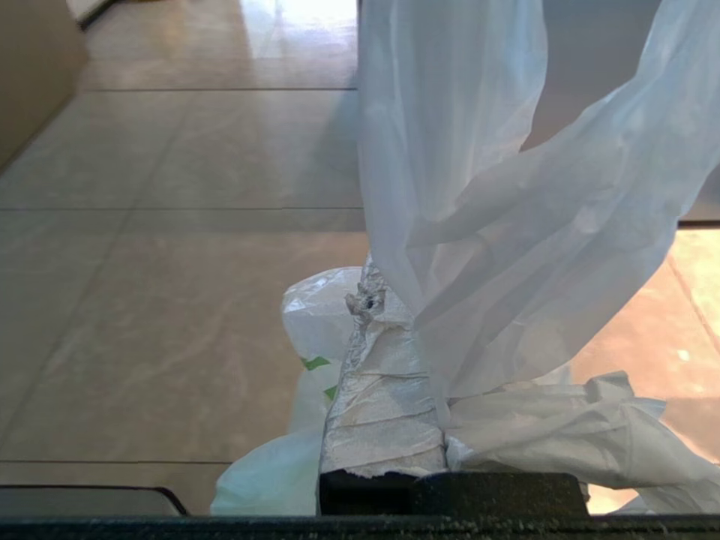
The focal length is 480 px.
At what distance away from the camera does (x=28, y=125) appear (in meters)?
1.406

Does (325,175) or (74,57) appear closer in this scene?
(325,175)

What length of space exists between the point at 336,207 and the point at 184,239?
1.146 ft

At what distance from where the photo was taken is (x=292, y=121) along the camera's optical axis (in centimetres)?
145.8

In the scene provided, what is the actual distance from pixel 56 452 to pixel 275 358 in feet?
1.176

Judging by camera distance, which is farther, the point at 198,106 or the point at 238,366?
the point at 198,106

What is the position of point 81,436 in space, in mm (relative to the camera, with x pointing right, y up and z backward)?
(-441, -264, -786)

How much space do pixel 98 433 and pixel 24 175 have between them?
33.68 inches

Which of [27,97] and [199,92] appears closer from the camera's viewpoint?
[27,97]

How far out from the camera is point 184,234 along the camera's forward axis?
1.118 m

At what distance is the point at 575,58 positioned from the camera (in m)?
0.812

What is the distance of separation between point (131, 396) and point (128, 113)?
1.026 m

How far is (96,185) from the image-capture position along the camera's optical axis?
1.261 meters

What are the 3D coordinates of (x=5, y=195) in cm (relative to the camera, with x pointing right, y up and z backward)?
(-87.7, 18.5, -123.9)

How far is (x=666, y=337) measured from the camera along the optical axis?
0.875 metres

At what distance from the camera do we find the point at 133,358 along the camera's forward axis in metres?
0.886

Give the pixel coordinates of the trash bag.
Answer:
(498, 247)

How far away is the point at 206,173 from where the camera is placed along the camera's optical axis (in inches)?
50.40
